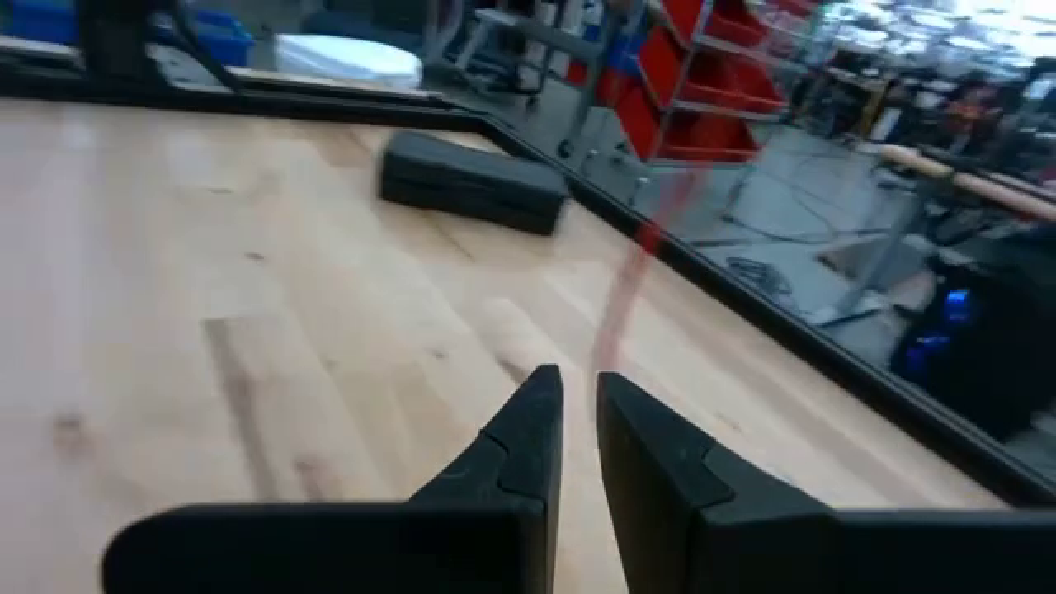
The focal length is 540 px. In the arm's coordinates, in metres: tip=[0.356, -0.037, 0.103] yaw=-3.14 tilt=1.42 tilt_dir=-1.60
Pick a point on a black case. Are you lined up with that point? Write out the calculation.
Black case: pixel (441, 175)
Where the gripper would land, going straight down: below the image
Error right in the image ≈ -0.072 m
Error up in the image ≈ 0.336 m
Image right, in the arm's axes = (cos(yaw), sin(yaw)) = (cos(-3.14), sin(-3.14)) = (-1.000, -0.002)
Image up, in the arm's axes = (-sin(yaw), cos(yaw)) = (0.002, -1.000)
Move = error right * image right + error up * image up = -0.072 * (-1.000, -0.002) + 0.336 * (0.002, -1.000) = (0.073, -0.336) m
New position = tip + move = (0.356, -0.037) + (0.073, -0.336) = (0.429, -0.373) m
Length of the move = sqrt(0.073^2 + (-0.336)^2) = 0.344 m
Lined up (within 0.02 m)? 0.344 >= 0.02, so no
